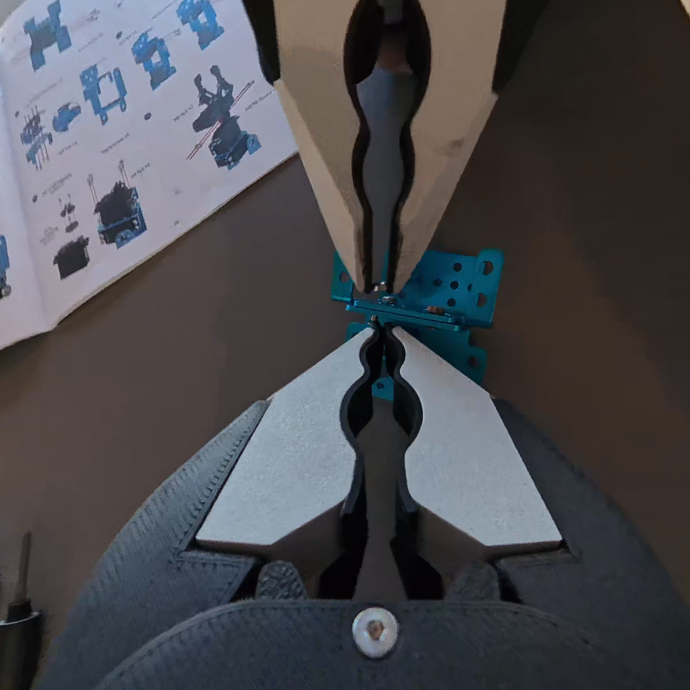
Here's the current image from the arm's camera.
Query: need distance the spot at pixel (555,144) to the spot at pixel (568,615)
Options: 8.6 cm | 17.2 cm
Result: 17.2 cm
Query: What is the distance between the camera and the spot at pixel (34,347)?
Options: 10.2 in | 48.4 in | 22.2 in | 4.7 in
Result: 10.2 in
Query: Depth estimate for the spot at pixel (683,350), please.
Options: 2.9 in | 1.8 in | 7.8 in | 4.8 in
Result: 4.8 in
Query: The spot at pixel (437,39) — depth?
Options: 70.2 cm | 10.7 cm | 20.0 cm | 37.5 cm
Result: 10.7 cm
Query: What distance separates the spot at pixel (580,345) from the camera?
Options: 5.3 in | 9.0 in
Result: 5.3 in
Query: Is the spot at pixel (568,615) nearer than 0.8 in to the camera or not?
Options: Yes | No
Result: No
